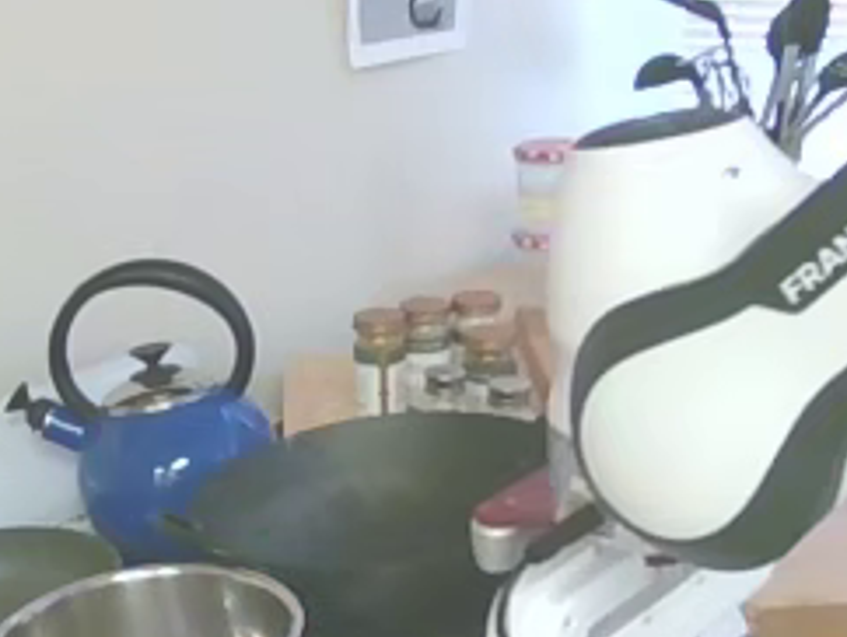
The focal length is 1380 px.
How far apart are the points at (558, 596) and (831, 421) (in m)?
0.177
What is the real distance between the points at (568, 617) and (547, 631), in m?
0.012
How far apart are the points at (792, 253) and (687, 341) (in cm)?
4.4
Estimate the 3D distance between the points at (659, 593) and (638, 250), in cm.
17.2
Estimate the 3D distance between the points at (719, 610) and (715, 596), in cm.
1.0
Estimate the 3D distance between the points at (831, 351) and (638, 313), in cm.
6.8
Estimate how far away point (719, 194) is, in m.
0.527
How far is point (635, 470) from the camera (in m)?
0.459
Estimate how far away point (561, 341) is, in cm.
58.3
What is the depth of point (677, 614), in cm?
64.1
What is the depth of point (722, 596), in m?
0.667
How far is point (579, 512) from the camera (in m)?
0.596
